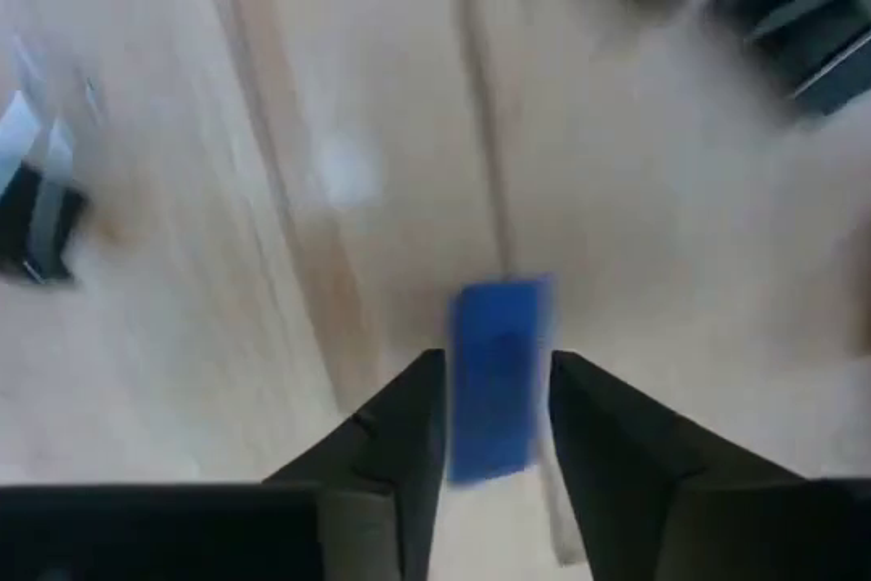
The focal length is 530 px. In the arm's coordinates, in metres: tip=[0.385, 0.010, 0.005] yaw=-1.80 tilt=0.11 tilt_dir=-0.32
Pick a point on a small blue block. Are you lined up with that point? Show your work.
Small blue block: at (499, 375)
Where the gripper would land: (506, 366)
Offset right in the image: about -0.001 m
Offset up in the image: about -0.002 m
Image right, in the arm's axes = (cos(yaw), sin(yaw)) = (cos(-1.80), sin(-1.80)) = (-0.227, -0.974)
Image up, in the arm's axes = (-sin(yaw), cos(yaw)) = (0.974, -0.227)
Move = offset right * image right + offset up * image up = -0.001 * (-0.227, -0.974) + (-0.002) * (0.974, -0.227) = (-0.002, 0.001) m
Target = tip + move = (0.385, 0.010) + (-0.002, 0.001) = (0.383, 0.011) m
Length of the move = sqrt((-0.002)^2 + 0.001^2) = 0.002 m
Lined up (within 0.02 m)? 0.002 < 0.02, so yes
